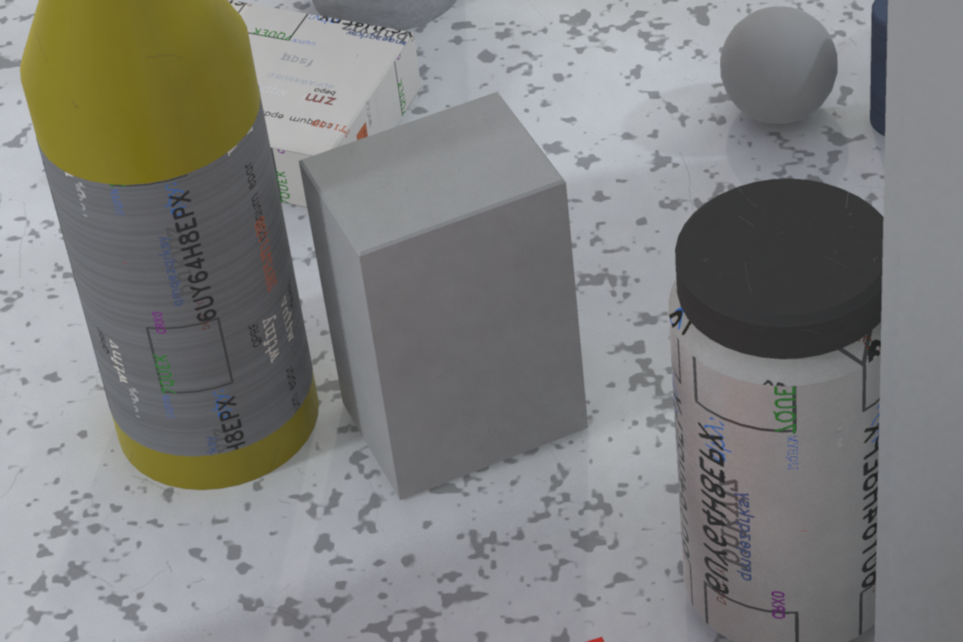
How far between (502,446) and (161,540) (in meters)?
0.10

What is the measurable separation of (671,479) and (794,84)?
0.529 ft

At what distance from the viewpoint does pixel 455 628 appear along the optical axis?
727mm

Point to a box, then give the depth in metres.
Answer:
(448, 292), 0.720 metres

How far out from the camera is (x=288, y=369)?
76.3 centimetres

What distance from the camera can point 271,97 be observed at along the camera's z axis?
0.87 m

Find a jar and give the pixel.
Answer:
[779, 410]

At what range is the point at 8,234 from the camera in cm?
87.2

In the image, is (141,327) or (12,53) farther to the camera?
(12,53)

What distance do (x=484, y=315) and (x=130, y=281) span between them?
10.0cm

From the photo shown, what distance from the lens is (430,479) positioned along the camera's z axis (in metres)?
0.76

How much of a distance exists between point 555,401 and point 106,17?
185 mm

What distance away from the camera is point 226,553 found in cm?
75.6

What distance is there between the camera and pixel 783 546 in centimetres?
67.2

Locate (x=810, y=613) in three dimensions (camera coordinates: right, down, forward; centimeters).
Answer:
(8.9, 7.9, 69.0)

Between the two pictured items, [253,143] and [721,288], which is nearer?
[721,288]

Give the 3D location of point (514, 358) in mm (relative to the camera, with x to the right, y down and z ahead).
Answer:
(10, 11, 747)

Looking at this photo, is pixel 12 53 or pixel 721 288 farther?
pixel 12 53

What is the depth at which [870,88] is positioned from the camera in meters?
0.86
